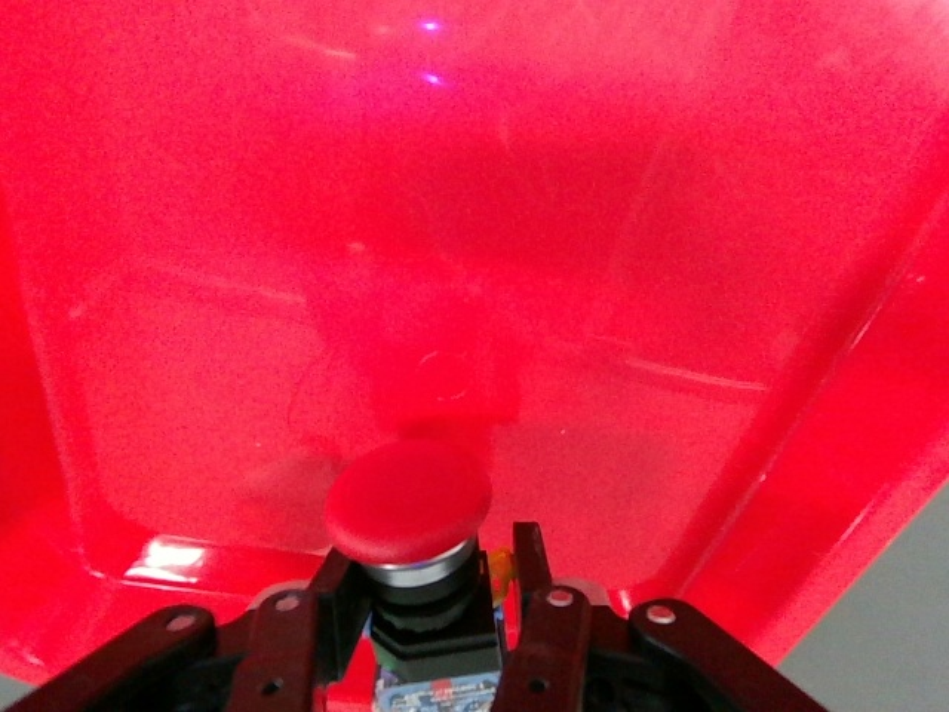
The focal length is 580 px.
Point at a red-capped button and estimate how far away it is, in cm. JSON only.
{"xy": [412, 497], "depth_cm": 13.4}
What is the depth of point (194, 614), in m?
0.111
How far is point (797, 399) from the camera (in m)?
0.168
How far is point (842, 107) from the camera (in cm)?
12.6
